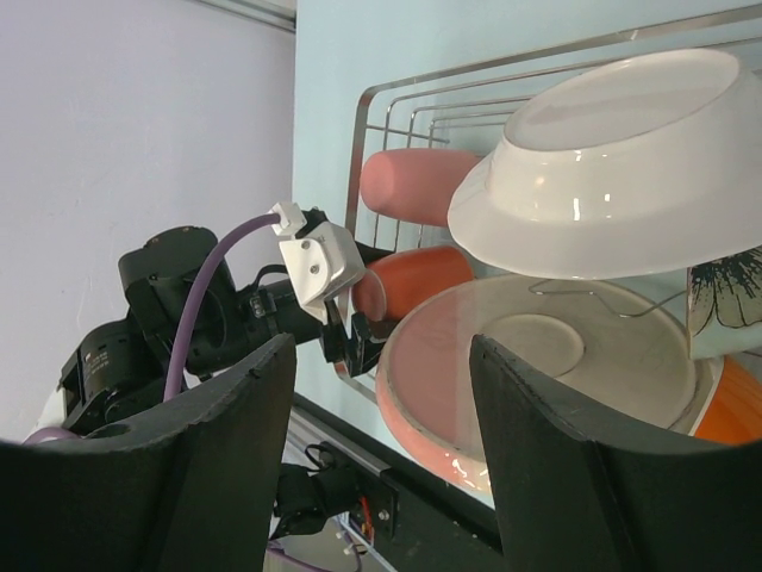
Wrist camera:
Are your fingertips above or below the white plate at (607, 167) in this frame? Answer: Below
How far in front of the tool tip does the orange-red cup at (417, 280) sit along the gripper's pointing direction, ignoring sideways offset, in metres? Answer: 0.164 m
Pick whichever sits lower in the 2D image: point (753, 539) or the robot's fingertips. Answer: Point (753, 539)
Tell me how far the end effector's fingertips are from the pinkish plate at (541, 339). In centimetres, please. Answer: 18.4 cm
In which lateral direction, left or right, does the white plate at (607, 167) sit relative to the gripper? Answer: Right
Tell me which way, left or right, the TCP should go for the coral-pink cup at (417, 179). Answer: Right
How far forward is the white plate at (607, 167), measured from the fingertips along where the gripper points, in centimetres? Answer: 9.6 cm
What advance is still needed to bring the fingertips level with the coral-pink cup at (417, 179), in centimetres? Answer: 25.2 cm
